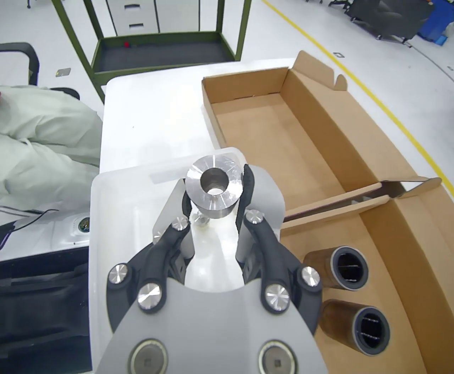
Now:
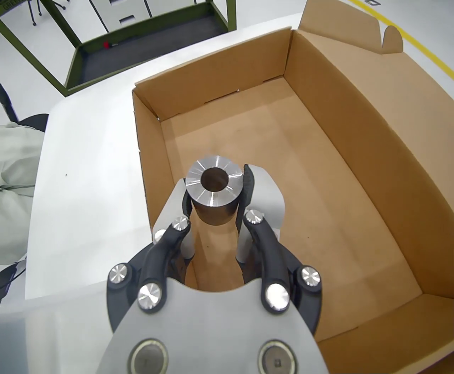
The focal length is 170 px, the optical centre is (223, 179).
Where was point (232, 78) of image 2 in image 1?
[253, 88]
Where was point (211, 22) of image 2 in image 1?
[218, 48]
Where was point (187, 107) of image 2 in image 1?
[224, 99]
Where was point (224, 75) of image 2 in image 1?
[250, 85]
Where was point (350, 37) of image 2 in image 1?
[317, 78]
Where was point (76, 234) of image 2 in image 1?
[147, 163]
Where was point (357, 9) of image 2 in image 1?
[323, 64]
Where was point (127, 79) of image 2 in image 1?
[175, 75]
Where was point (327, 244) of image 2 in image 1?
[302, 172]
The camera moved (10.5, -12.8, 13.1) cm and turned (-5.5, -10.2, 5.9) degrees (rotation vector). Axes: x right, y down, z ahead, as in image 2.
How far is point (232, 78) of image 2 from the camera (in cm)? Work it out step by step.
Same point in image 1: (253, 88)
Lens distortion: small
Corrected for the turn = (253, 88) rotated by (5.5, 10.2, -5.9) degrees = (277, 56)
Parallax in x = 277 - 232 = 45 px
Pixels from centre = 277 - 223 = 54 px
Depth = (focal length * move right - pixels from centre * move ahead) / parallax = (170 * 10.5 - 54 * 13.1) / 45 = (1785 - 707.4) / 45 = 1077.6 / 45 = 23.9 cm
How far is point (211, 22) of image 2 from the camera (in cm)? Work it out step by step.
Same point in image 1: (218, 48)
Lens distortion: too large to triangulate
Depth ~ 71.0 cm
